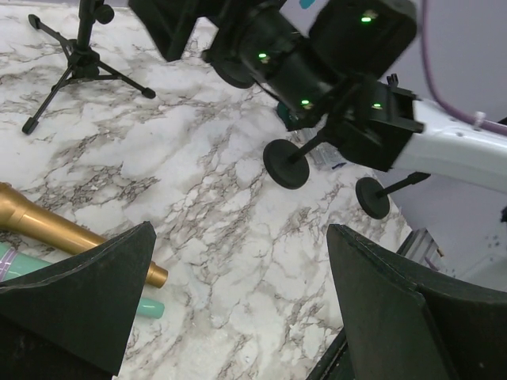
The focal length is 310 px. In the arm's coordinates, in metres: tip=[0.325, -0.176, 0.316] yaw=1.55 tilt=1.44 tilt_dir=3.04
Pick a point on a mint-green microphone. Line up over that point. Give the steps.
Mint-green microphone: pixel (17, 264)
Spot straight below the gripper: (117, 319)
Gap right in the image ~ -0.111 m
Gap up in the image ~ 0.035 m
Image right, in the arm's axes = (cos(yaw), sin(yaw)) = (cos(1.55), sin(1.55)) = (0.021, 1.000)
Image up, in the arm's axes = (-sin(yaw), cos(yaw)) = (-1.000, 0.021)
Move = gap right * image right + gap up * image up = -0.111 * (0.021, 1.000) + 0.035 * (-1.000, 0.021) = (-0.037, -0.110) m
Target = tip + move = (0.325, -0.176) + (-0.037, -0.110) = (0.288, -0.286) m
Distance to move = sqrt((-0.037)**2 + (-0.110)**2) = 0.116 m
Lined up to begin with (within 0.02 m)? 0.116 >= 0.02, so no
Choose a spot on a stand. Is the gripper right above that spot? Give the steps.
Stand: pixel (85, 63)
Spot straight below the gripper: (117, 319)
Gap right in the image ~ -0.121 m
Gap up in the image ~ 0.299 m
Image right, in the arm's axes = (cos(yaw), sin(yaw)) = (cos(1.55), sin(1.55)) = (0.021, 1.000)
Image up, in the arm's axes = (-sin(yaw), cos(yaw)) = (-1.000, 0.021)
Move = gap right * image right + gap up * image up = -0.121 * (0.021, 1.000) + 0.299 * (-1.000, 0.021) = (-0.302, -0.115) m
Target = tip + move = (0.325, -0.176) + (-0.302, -0.115) = (0.023, -0.291) m
Distance to move = sqrt((-0.302)**2 + (-0.115)**2) = 0.323 m
Lined up (within 0.02 m)? 0.323 >= 0.02, so no
